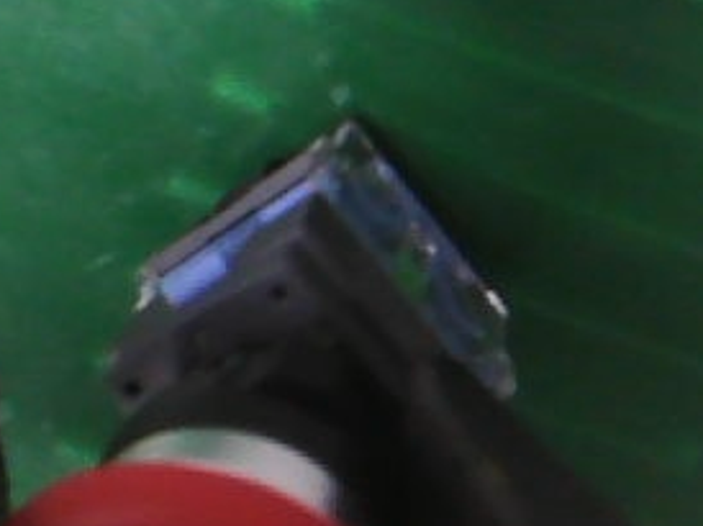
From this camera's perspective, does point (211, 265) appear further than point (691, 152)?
No

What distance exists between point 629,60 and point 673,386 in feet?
0.149

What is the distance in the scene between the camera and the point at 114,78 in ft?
0.511

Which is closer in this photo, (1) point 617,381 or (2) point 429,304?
(2) point 429,304

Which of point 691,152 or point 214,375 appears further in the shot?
point 691,152

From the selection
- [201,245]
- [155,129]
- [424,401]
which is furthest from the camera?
[155,129]

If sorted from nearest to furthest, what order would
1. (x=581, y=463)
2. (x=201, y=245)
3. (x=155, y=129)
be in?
(x=201, y=245) < (x=155, y=129) < (x=581, y=463)

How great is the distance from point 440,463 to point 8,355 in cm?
8.8

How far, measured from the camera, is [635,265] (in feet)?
0.553

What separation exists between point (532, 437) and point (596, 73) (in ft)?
0.222

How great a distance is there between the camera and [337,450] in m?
0.104

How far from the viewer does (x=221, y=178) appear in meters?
0.162

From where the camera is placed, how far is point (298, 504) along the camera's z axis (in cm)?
9.1

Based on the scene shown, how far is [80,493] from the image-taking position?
9.0 cm

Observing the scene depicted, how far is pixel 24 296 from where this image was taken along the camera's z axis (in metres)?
0.169

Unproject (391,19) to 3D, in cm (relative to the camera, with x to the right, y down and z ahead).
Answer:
(0.5, -3.0, 15.3)

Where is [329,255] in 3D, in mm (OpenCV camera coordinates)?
(-2, -1, 123)

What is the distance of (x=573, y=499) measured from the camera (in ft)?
0.307

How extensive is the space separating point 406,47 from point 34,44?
0.046m

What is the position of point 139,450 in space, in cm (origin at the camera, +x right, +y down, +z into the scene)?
(-1.6, 1.5, 9.9)

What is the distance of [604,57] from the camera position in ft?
0.514

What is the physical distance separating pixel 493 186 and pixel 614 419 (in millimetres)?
37

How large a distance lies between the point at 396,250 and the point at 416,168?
24mm
